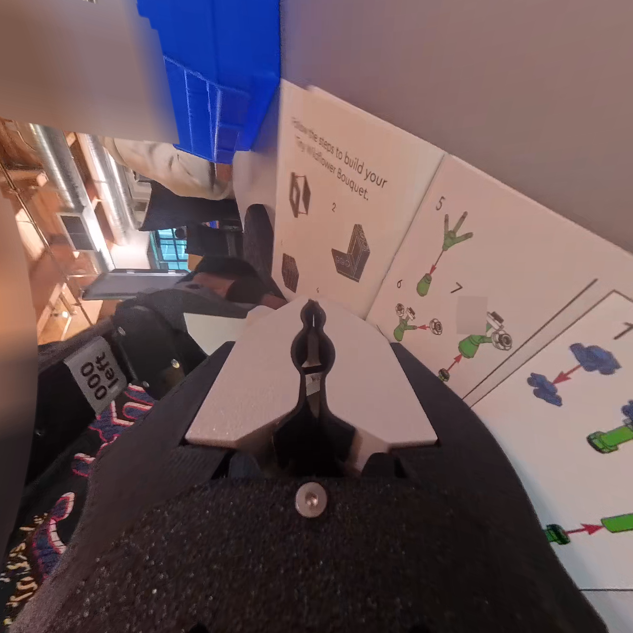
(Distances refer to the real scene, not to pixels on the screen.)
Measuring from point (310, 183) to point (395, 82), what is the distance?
0.07 m

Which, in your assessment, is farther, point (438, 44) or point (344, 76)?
point (344, 76)

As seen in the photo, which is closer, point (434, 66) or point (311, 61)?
point (434, 66)

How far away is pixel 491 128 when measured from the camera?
6.5 centimetres

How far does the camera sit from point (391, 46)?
0.315ft

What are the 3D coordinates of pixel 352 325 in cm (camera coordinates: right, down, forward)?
(1.4, 0.3, 10.5)

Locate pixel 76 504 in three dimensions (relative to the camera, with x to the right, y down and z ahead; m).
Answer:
(-0.195, 0.153, 0.216)

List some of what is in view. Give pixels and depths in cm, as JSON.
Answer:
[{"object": "blue bin", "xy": [222, 85], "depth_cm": 20.1}]

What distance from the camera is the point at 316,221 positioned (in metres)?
0.15

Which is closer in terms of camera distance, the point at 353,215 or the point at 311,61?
the point at 353,215

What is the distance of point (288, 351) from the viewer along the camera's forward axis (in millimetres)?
92

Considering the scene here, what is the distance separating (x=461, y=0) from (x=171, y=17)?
0.692ft

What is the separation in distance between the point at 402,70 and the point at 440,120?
0.101 ft

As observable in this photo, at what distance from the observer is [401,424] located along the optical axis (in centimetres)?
6.8

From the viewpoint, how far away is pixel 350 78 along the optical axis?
12.3 centimetres

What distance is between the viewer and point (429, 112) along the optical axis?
3.24 inches

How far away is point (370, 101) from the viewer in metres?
0.11

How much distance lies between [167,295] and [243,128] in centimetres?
22.8
